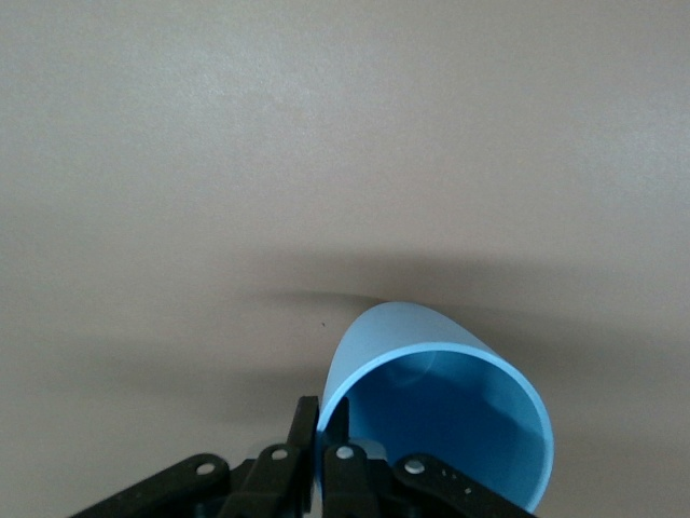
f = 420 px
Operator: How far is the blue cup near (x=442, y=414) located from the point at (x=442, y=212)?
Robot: Somewhere around 10.8 cm.
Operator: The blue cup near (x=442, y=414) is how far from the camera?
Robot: About 21.1 cm.
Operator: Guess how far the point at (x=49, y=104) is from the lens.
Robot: Roughly 22.1 cm.
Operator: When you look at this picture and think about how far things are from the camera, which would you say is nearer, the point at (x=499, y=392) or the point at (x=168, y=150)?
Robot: Looks like the point at (x=499, y=392).
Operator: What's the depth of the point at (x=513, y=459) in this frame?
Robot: The camera is 15.4 cm from the point at (x=513, y=459).
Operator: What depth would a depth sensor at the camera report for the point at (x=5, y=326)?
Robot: Roughly 24.6 cm.
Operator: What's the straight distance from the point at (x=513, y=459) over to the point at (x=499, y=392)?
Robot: That's roughly 2.6 cm.
